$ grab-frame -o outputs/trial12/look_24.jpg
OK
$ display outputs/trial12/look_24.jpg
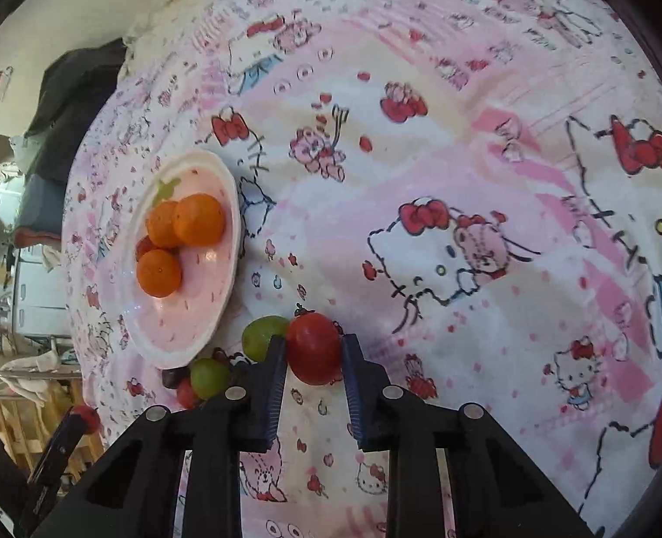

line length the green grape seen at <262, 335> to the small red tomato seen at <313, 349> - 4 cm
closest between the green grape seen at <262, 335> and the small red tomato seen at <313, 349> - the small red tomato
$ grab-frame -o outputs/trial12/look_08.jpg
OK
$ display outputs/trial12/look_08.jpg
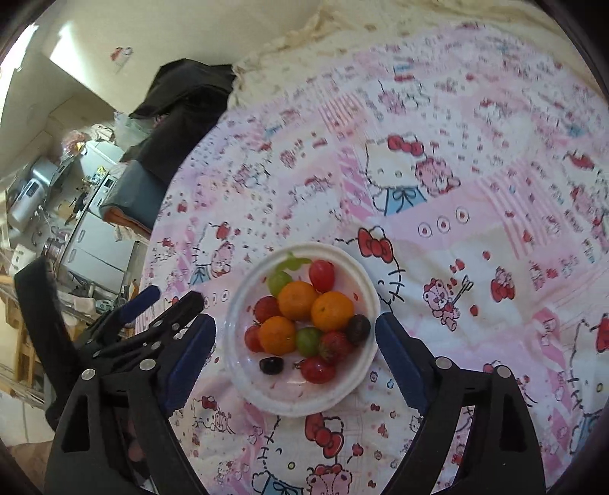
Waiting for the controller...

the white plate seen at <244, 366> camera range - 26 cm
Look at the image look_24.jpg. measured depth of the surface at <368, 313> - 13 cm
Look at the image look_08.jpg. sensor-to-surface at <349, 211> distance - 26 cm
